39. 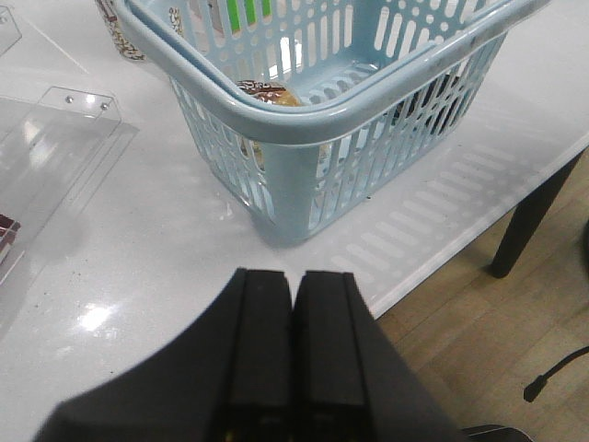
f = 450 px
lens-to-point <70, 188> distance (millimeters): 460
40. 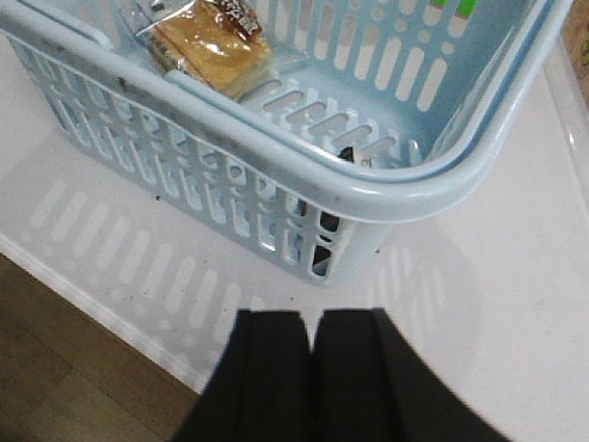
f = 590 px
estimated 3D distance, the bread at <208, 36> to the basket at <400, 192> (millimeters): 262
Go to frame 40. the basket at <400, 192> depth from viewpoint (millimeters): 238
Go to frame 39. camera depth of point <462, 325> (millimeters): 1166
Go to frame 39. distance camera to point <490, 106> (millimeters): 519
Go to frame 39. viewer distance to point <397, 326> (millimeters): 1171
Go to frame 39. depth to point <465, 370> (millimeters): 1097
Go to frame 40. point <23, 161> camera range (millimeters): 445
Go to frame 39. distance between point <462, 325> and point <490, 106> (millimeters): 803
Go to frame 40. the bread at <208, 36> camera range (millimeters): 440
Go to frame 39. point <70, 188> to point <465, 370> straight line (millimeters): 995
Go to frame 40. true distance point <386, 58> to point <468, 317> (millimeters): 215
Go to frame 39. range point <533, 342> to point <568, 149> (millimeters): 830
